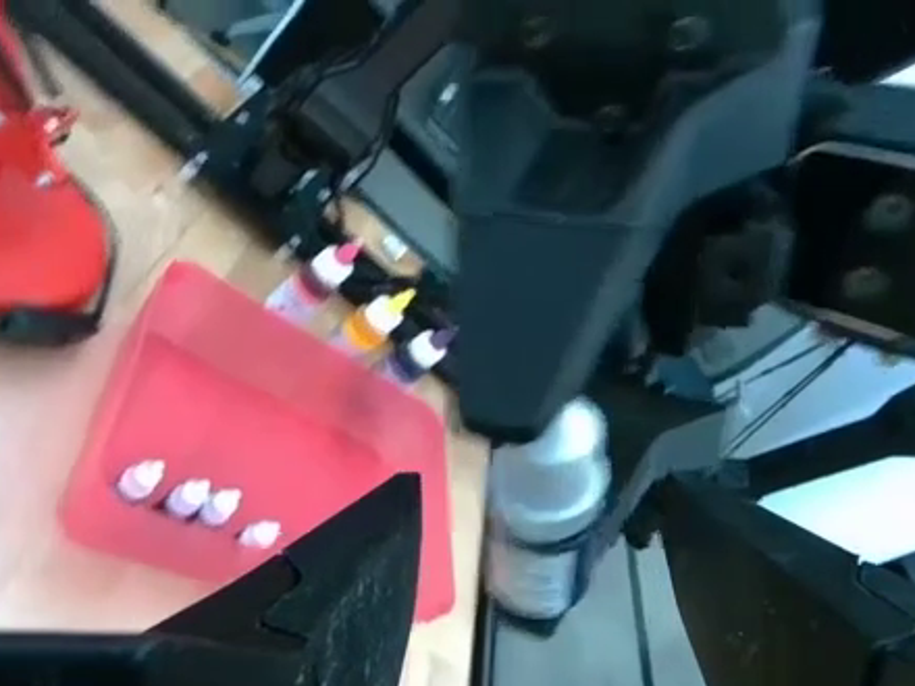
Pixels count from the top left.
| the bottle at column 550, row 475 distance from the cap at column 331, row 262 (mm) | 452 |
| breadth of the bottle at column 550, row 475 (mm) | 17 |
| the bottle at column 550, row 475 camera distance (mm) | 97 |
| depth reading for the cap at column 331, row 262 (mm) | 522 |
